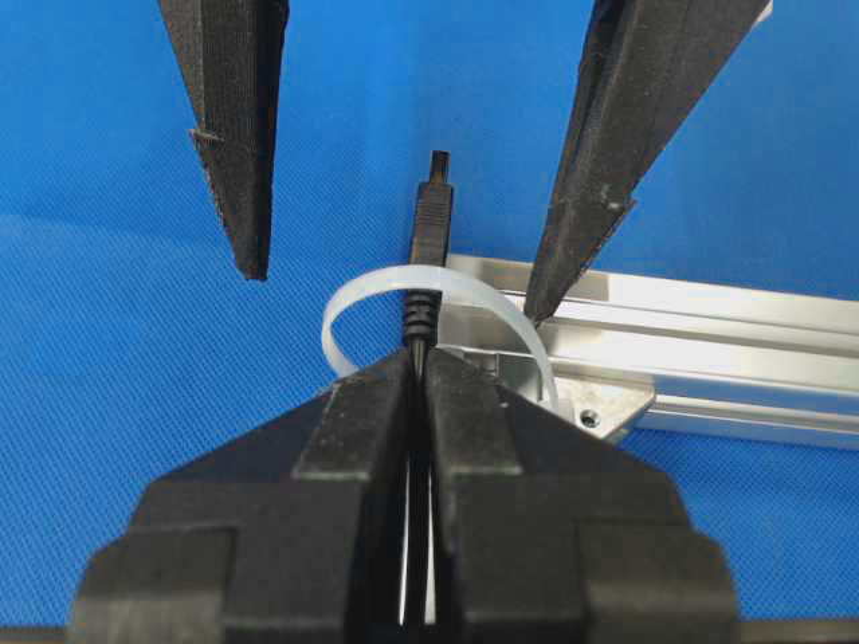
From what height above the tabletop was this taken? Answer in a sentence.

It's 20.0 cm up.

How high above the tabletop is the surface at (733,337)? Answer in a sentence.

Its height is 2.9 cm.

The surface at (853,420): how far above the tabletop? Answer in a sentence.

It's 1.6 cm up.

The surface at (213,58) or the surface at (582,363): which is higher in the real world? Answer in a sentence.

The surface at (213,58) is higher.

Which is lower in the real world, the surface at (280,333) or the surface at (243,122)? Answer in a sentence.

The surface at (280,333) is lower.

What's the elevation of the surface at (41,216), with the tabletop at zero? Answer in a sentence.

It's 0.0 cm up.

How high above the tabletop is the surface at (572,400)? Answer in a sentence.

Its height is 2.5 cm.

